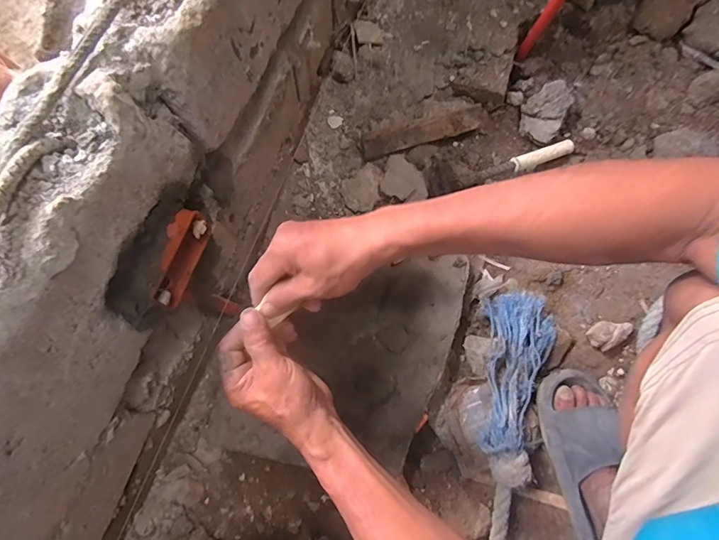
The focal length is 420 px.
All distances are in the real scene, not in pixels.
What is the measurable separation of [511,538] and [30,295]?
0.688m

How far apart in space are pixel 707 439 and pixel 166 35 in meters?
0.525

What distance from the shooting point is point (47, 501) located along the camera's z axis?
0.381 metres

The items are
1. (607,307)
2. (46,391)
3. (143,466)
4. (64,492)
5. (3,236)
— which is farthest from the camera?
(607,307)

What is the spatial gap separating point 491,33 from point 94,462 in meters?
0.894

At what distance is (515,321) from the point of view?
0.681 m

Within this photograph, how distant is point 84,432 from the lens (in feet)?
1.335

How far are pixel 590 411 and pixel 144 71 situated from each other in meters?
0.704

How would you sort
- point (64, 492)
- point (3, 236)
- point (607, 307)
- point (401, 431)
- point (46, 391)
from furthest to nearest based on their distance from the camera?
point (607, 307), point (401, 431), point (64, 492), point (46, 391), point (3, 236)

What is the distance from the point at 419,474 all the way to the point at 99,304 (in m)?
0.522

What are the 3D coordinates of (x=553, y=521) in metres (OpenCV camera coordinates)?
(0.287, 0.371, 0.625)

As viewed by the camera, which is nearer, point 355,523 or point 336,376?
point 355,523

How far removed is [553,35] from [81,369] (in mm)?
996

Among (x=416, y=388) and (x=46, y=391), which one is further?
(x=416, y=388)

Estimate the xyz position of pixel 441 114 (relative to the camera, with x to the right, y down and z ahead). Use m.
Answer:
(0.150, -0.282, 0.772)

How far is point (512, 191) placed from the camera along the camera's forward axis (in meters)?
0.346

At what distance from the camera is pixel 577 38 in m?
0.859

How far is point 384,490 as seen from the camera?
37.7 cm

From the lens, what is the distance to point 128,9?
1.213 ft

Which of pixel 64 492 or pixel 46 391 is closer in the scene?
pixel 46 391

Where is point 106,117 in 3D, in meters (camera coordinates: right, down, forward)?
(-0.198, -0.119, 0.332)

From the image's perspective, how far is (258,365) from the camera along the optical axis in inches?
15.53

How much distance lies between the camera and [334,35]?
28.95 inches
